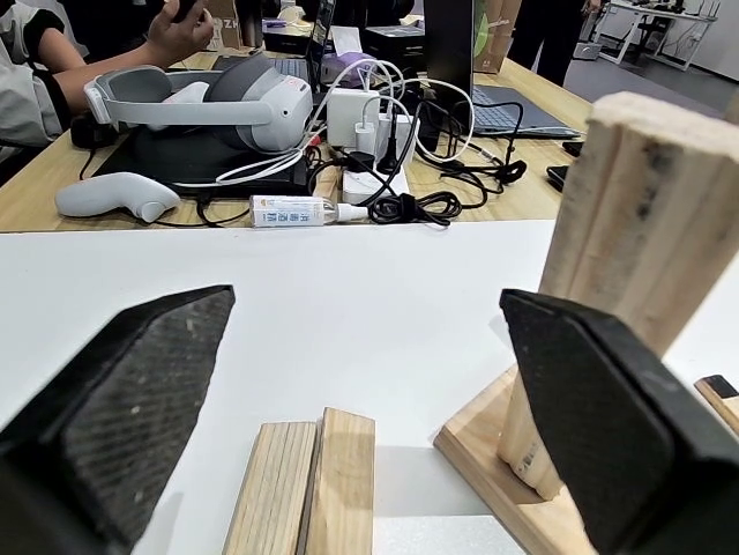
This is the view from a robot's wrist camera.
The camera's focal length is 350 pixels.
How far from the camera would you say the point at [539, 104] is? Give it in centimeters. Roughly is fine. Say it as you would aloud.
Answer:
ninety centimetres
the camera and the point at [251, 52] less than 40 centimetres apart? Answer yes or no.
Answer:
no
From where this photo was taken, how far away is the point at [412, 487]? Give it in centimeters. Roughly is fine. Say it as you would aloud.
Answer:
twenty-two centimetres
Need the farther of the point at [380, 322] and the point at [673, 296] from the camera.
Answer:
the point at [380, 322]
depth from camera for the point at [136, 414]
Give it in centimeters. Roughly is fine. Say it as you would aloud.
Answer:
six centimetres
